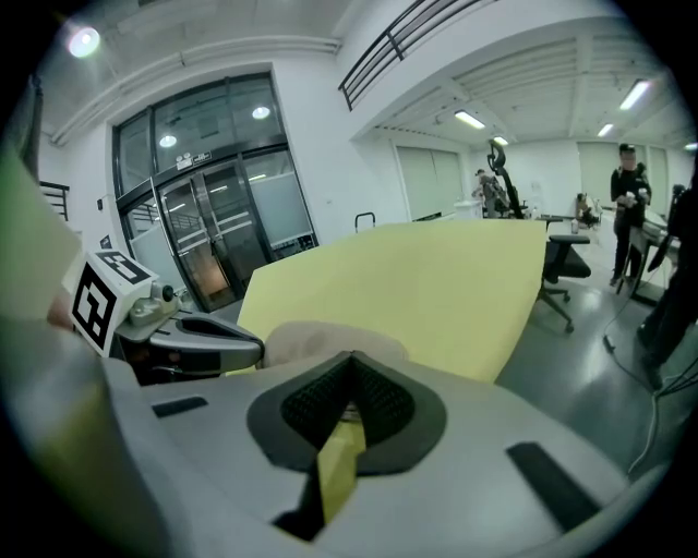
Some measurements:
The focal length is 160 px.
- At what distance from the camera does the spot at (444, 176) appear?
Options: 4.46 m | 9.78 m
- 4.46 m
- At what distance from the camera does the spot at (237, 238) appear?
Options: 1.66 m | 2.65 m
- 2.65 m
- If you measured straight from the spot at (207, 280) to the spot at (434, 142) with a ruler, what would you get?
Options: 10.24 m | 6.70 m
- 6.70 m
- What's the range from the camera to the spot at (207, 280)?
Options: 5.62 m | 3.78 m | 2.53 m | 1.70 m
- 2.53 m
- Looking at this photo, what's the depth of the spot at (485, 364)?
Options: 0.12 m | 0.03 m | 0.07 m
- 0.12 m
